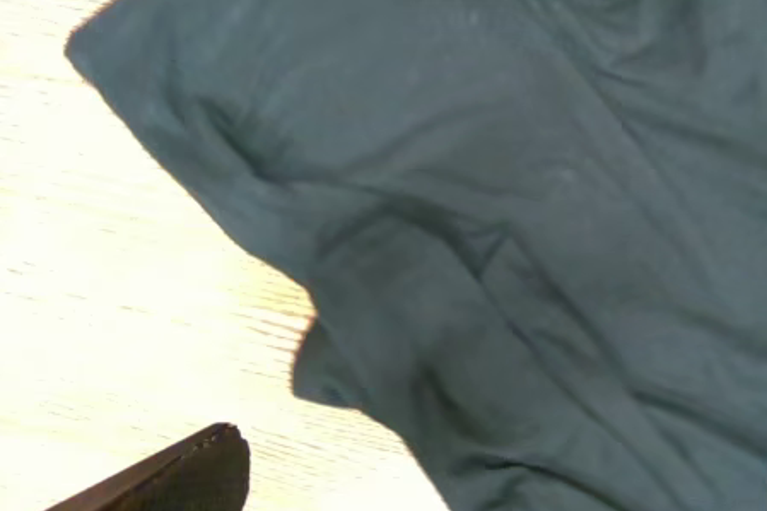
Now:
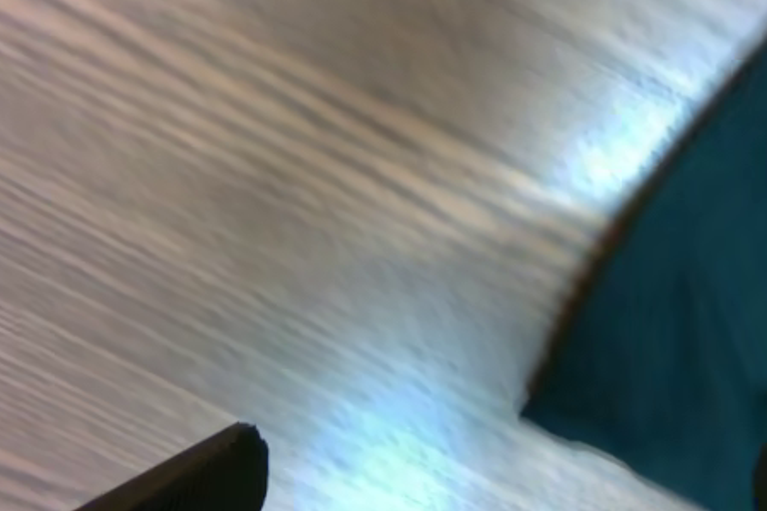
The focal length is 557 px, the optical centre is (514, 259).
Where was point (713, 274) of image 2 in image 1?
[470, 362]
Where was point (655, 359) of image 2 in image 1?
[456, 414]
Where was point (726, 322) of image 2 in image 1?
[486, 385]
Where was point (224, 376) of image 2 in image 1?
hidden
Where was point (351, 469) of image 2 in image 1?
out of view
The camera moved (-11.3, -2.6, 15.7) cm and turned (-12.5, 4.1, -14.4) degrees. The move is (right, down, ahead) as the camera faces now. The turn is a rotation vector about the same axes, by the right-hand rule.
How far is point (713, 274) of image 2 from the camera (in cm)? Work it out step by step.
In image 1: (470, 362)
Lens distortion: small
With the camera's turn undone = (470, 362) rotated by (12.5, -4.1, 14.4) degrees = (422, 222)
Disparity in x = 422 − 713 = -291 px
Pixels from centre = 422 − 514 = -92 px
Depth = (focal length × move right − pixels from centre × move ahead) ÷ disparity = (557 × (-11.3) − (-92) × 15.7) ÷ (-291) = (-6294.1 − (-1444.4)) ÷ (-291) = -4849.7 ÷ (-291) = 16.7 cm
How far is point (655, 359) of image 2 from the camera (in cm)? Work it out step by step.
In image 1: (456, 414)
Lens distortion: small
With the camera's turn undone = (456, 414) rotated by (12.5, -4.1, 14.4) degrees = (397, 267)
Disparity in x = 397 − 655 = -258 px
Pixels from centre = 397 − 514 = -117 px
Depth = (focal length × move right − pixels from centre × move ahead) ÷ disparity = (557 × (-11.3) − (-117) × 15.7) ÷ (-258) = (-6294.1 − (-1836.9)) ÷ (-258) = -4457.2 ÷ (-258) = 17.3 cm
